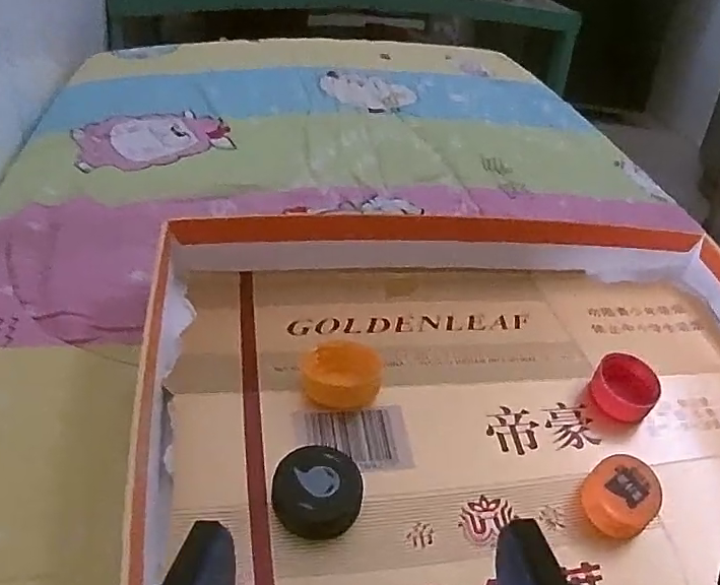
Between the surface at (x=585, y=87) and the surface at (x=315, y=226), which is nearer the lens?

surface at (x=315, y=226)

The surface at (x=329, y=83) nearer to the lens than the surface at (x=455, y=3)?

Yes

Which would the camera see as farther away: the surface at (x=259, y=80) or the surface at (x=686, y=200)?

surface at (x=686, y=200)

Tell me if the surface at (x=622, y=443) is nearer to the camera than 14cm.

No

